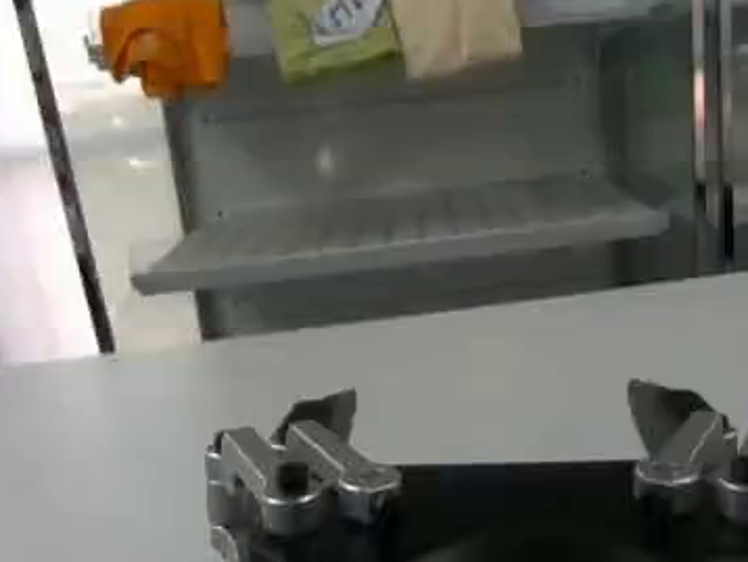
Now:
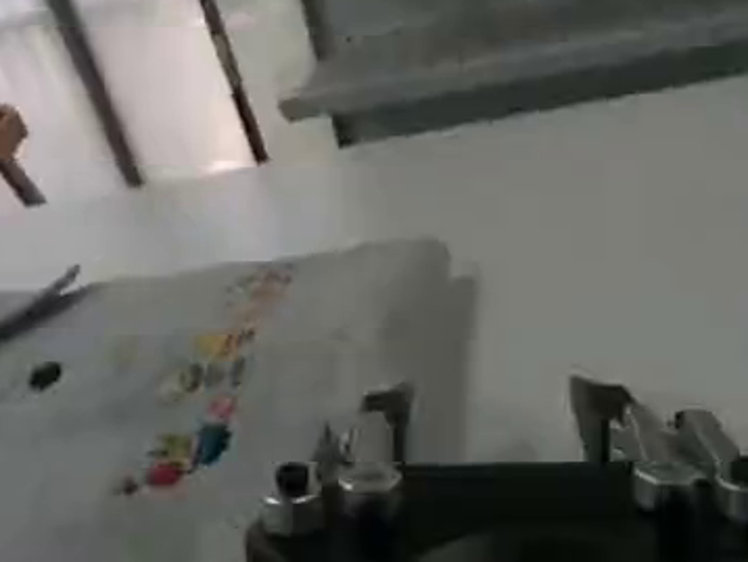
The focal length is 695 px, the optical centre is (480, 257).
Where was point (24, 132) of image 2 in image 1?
out of view
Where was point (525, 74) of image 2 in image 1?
[379, 264]
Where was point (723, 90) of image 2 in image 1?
[524, 314]
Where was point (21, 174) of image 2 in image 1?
out of view
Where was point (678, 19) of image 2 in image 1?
[521, 223]
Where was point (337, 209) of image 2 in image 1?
[137, 422]
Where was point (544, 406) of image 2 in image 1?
out of view
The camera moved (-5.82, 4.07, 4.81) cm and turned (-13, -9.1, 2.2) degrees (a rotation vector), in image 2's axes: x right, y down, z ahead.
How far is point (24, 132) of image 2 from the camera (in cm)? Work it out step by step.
In image 1: out of view, so can't triangulate
Depth by eye: about 157.3 cm
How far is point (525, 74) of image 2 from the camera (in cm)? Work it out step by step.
In image 1: (379, 264)
Lens distortion: small
With the camera's turn undone = (379, 264) rotated by (13, 9.1, -2.2) degrees = (487, 106)
Disparity in x = 487 - 525 = -38 px
Pixels from centre = 487 - 480 = 7 px
Depth = (focal length * move right - pixels from centre * move ahead) / disparity = (695 * (-5.82) - 7 * 4.81) / (-38) = (-4044.9 - 33.67) / (-38) = -4078.57 / (-38) = 107.3 cm
